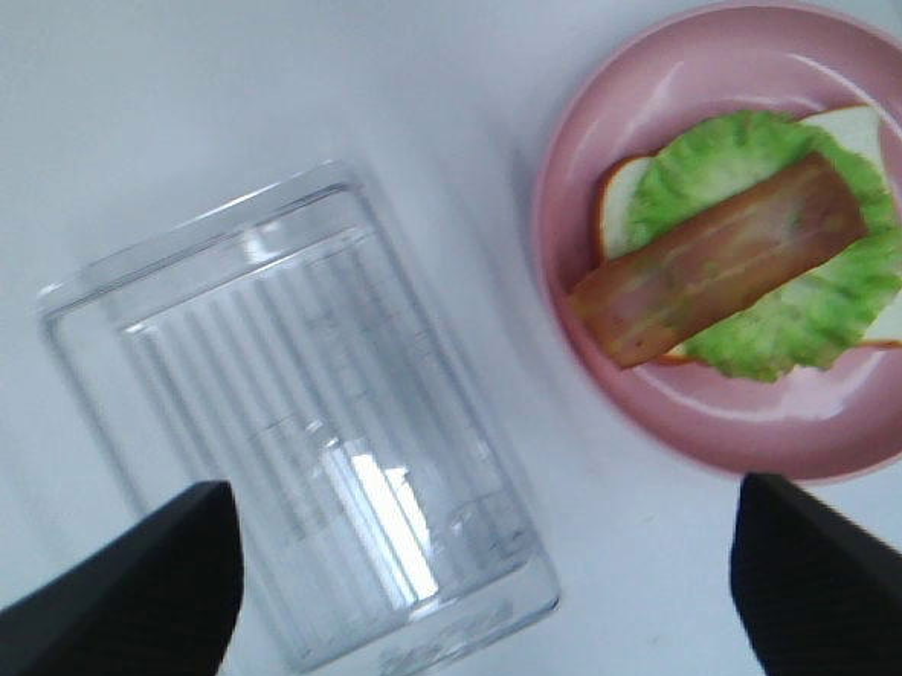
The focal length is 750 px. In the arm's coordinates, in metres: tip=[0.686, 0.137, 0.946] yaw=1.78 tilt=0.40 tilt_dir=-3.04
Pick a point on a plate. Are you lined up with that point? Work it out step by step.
Plate: pixel (798, 60)
Where the gripper would land: (454, 418)
Gap right in the picture ~ 0.151 m
Gap up in the picture ~ 0.161 m
Picture right, in the arm's axes = (cos(yaw), sin(yaw)) = (cos(1.78), sin(1.78)) = (-0.208, 0.978)
Picture up, in the arm's axes = (-sin(yaw), cos(yaw)) = (-0.978, -0.208)
Move = gap right * picture right + gap up * picture up = 0.151 * (-0.208, 0.978) + 0.161 * (-0.978, -0.208) = (-0.189, 0.114) m
Goal = tip + move = (0.686, 0.137) + (-0.189, 0.114) = (0.497, 0.251) m
Length of the move = sqrt((-0.189)**2 + 0.114**2) = 0.221 m
Lined up (within 0.02 m)? 0.221 >= 0.02, so no
